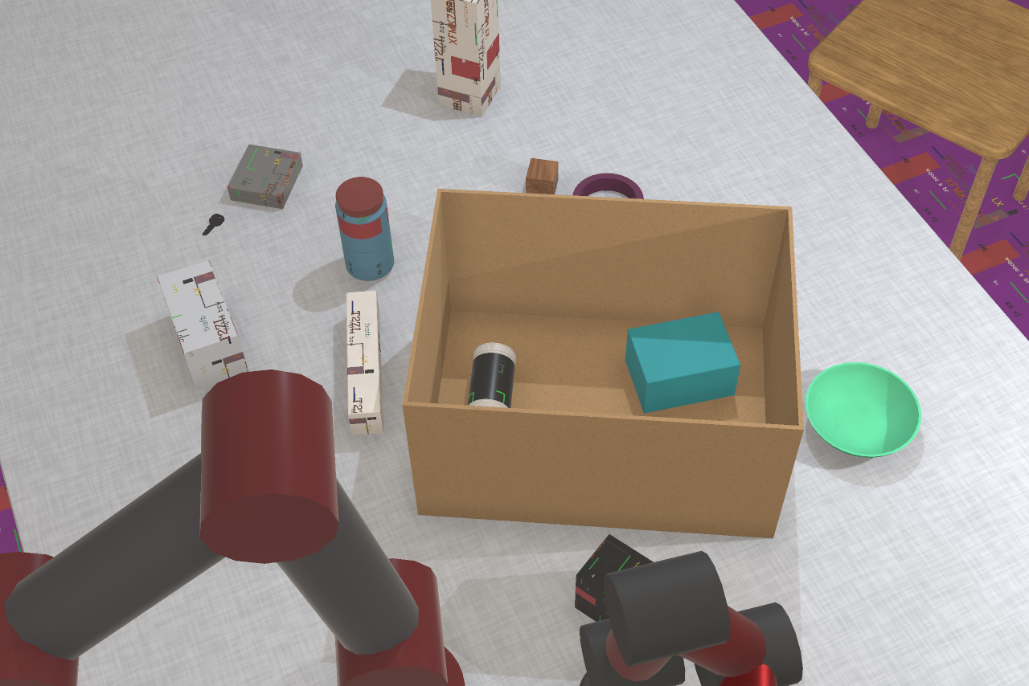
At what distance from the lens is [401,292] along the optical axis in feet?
5.690

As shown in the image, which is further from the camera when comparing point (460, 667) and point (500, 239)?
point (500, 239)

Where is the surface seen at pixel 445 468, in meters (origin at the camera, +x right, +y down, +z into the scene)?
(-0.074, 0.135, 1.452)

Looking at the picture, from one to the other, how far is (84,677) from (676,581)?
70.5 cm

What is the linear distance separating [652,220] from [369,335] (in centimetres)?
36.9

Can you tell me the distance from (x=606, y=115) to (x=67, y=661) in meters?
1.142

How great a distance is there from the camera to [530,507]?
1.502 m

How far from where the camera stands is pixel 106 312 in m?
1.722

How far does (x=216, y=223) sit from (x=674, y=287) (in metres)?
0.621

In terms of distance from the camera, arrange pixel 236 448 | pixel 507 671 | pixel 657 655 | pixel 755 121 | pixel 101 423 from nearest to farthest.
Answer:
pixel 236 448 → pixel 657 655 → pixel 507 671 → pixel 101 423 → pixel 755 121

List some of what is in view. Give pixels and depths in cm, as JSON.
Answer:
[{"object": "cube", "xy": [542, 177], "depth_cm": 180.2}, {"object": "key", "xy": [214, 222], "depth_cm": 180.8}]

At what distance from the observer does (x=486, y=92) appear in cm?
191.4

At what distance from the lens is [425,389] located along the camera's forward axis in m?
1.504

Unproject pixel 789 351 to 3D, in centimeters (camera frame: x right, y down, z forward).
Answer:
(29.2, 0.9, 143.4)

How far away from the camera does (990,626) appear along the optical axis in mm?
1444

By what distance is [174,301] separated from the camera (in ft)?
5.353

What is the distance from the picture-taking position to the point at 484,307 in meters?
1.701

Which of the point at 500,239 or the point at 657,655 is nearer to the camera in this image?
the point at 657,655
